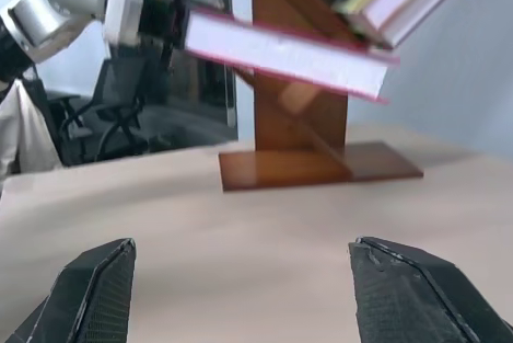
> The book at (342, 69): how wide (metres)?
0.040
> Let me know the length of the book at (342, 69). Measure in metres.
0.182
